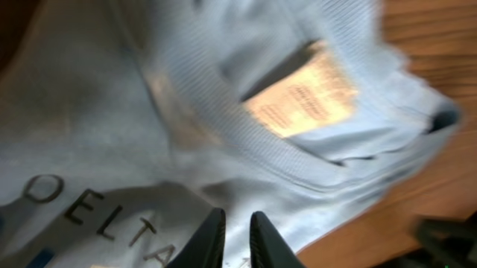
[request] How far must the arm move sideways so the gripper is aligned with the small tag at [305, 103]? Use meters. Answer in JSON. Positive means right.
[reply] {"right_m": 0.038}
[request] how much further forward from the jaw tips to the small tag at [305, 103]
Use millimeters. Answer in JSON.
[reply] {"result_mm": 59}
